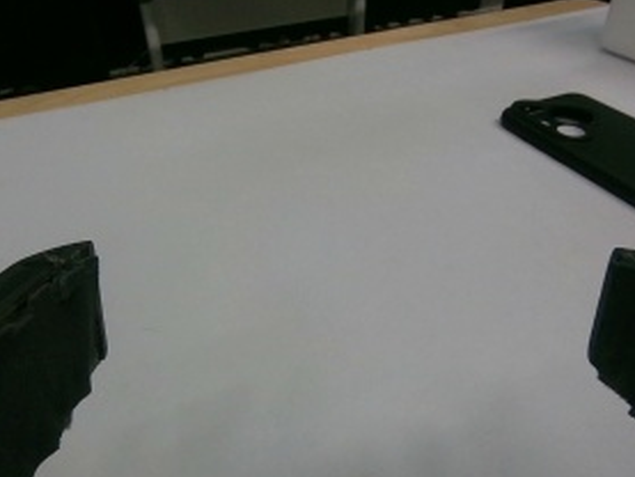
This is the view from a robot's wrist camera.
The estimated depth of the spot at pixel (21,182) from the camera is 0.305 meters.
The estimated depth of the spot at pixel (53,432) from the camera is 0.073 meters.
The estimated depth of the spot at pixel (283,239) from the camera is 0.261 meters.
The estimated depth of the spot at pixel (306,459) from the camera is 0.169 meters.
